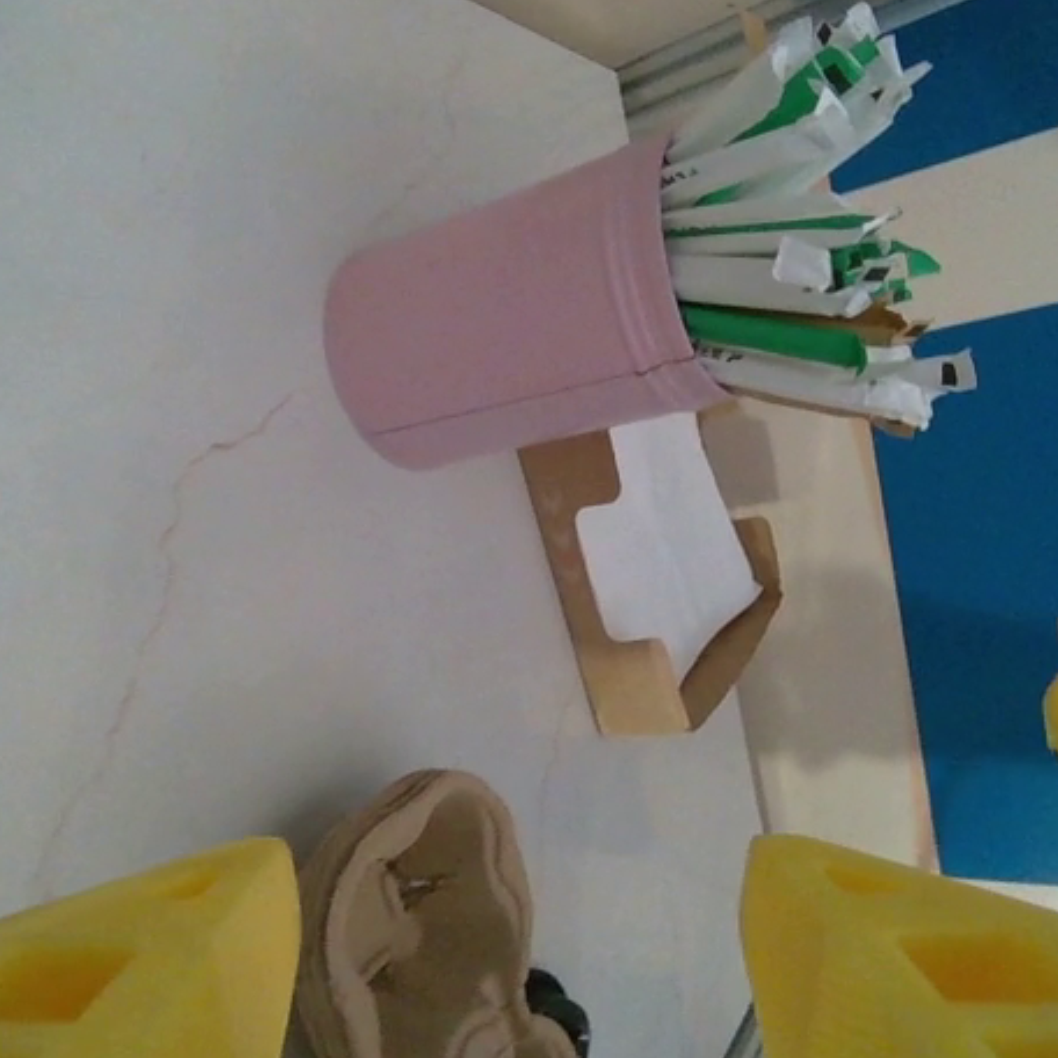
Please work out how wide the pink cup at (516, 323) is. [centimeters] 9.4 cm
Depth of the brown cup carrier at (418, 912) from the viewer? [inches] 14.4 in
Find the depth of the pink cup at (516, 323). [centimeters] 33.9 cm
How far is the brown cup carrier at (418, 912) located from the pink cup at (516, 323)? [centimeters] 23.5 cm
